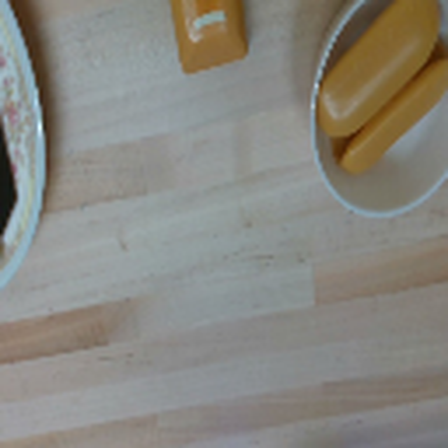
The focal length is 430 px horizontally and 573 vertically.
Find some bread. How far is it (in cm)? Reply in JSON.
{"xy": [208, 29], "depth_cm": 28.1}
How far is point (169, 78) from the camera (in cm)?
31.6
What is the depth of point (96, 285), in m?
0.377
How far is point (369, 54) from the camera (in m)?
0.283
